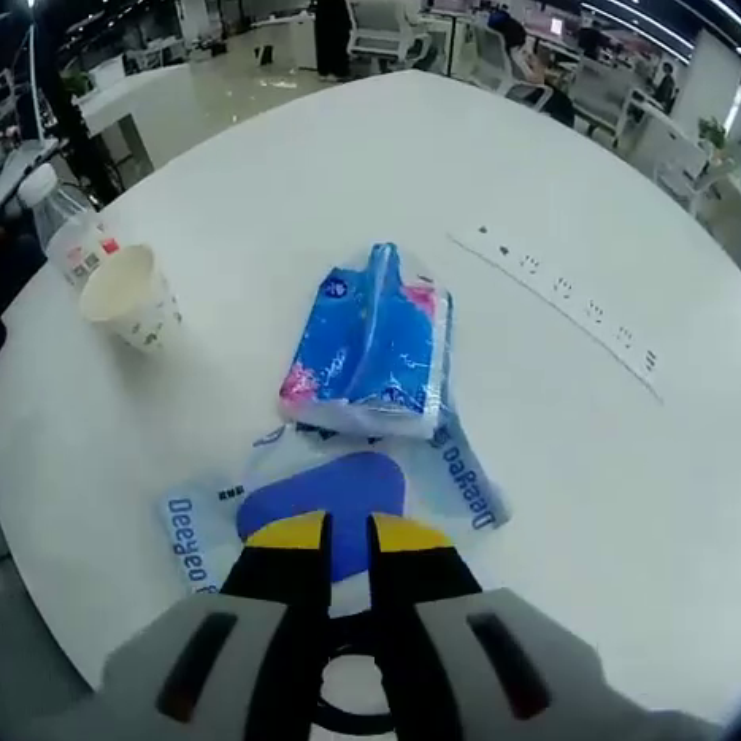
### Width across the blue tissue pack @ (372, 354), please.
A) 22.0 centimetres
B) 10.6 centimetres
B)

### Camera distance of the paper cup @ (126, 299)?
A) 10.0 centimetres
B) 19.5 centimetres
B)

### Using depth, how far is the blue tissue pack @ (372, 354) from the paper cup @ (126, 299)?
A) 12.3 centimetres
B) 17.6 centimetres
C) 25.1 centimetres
B)

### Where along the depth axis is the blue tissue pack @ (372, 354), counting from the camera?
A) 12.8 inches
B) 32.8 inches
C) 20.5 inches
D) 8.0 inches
D)

